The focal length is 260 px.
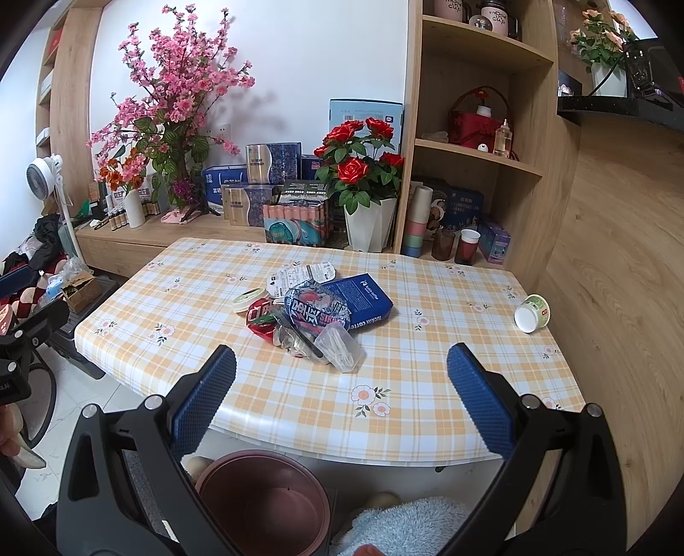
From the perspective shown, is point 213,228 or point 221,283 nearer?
point 221,283

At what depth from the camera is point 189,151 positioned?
1.049m

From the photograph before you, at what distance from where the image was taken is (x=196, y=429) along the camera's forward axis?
6.9cm

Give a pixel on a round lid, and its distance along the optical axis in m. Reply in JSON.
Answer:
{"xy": [250, 297], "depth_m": 0.515}

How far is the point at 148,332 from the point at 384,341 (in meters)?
0.511

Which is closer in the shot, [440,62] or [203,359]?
[203,359]

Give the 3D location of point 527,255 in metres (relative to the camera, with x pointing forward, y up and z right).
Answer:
(0.706, 0.060, 0.602)

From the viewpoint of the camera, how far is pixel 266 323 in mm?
440

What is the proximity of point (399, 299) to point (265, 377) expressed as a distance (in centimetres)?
35.4

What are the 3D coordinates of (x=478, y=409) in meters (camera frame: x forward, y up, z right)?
(0.078, -0.050, 0.050)

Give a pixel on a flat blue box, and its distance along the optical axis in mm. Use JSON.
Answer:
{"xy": [364, 300], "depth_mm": 541}

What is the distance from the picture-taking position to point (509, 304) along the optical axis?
0.608m

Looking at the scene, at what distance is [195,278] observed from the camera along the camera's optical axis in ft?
2.104

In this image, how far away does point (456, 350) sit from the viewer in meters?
0.103

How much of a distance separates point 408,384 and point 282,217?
62.0cm

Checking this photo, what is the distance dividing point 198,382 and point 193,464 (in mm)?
776

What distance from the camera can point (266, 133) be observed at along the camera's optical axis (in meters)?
1.004

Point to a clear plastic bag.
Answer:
(338, 347)

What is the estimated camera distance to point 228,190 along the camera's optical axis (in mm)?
952

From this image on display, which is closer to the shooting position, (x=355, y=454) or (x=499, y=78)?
(x=355, y=454)
